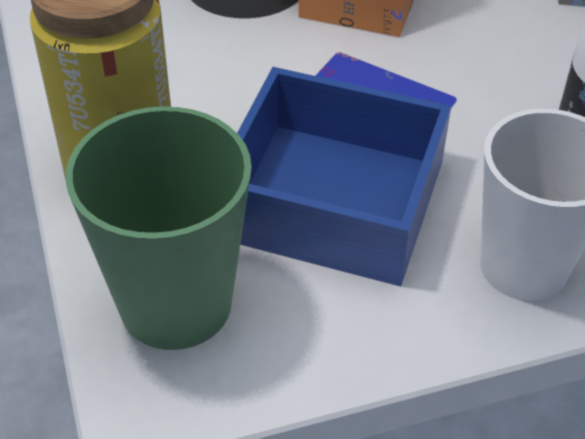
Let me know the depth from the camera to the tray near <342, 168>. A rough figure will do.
59 cm.
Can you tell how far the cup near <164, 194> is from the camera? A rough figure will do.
51 cm.
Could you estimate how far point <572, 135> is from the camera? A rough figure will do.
51 cm.
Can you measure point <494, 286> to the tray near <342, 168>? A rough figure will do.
11 cm.
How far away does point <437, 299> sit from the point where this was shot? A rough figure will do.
53 cm.
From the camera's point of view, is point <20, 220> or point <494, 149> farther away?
Point <20, 220>.
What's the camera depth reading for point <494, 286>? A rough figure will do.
54 cm.
